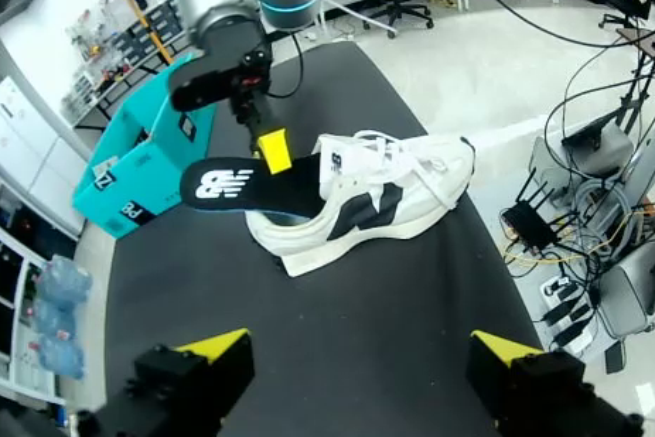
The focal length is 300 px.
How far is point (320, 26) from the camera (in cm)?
260.2
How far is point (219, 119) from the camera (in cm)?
63.7
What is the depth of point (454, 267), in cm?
33.0
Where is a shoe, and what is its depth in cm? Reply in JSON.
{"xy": [385, 188], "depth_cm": 32.9}
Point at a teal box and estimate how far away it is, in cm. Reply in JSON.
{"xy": [156, 140], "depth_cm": 39.9}
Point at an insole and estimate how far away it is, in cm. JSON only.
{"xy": [222, 183], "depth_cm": 28.2}
